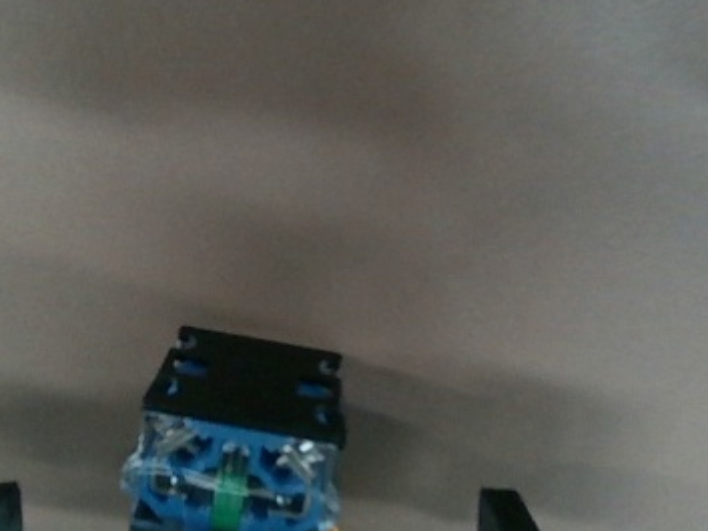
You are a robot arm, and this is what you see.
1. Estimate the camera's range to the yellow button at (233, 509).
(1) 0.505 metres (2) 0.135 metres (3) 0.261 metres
2
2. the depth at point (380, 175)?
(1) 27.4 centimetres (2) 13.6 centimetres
2
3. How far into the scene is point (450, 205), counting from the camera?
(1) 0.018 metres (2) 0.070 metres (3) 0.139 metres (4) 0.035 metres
3
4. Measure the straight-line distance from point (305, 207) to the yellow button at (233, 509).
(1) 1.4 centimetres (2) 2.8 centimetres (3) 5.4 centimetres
3
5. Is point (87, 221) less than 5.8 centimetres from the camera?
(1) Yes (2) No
2
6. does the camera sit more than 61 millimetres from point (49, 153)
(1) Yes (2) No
1
